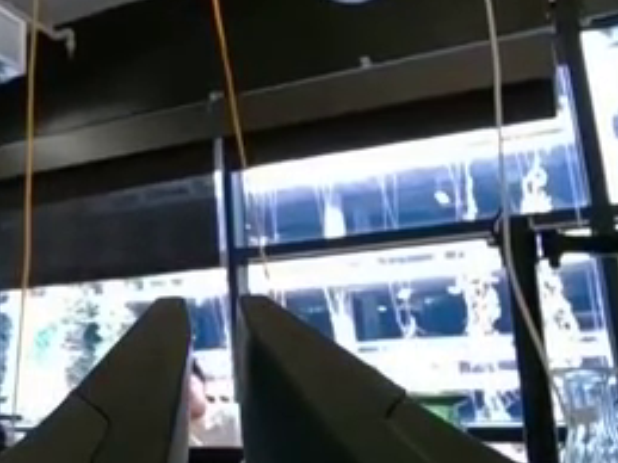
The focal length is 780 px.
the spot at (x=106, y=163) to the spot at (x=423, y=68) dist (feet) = 4.8
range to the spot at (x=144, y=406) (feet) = 0.2
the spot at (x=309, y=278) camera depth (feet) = 11.0
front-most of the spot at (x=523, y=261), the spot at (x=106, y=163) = spot at (x=523, y=261)
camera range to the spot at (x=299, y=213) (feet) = 11.1
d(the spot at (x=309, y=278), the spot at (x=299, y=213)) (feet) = 0.9
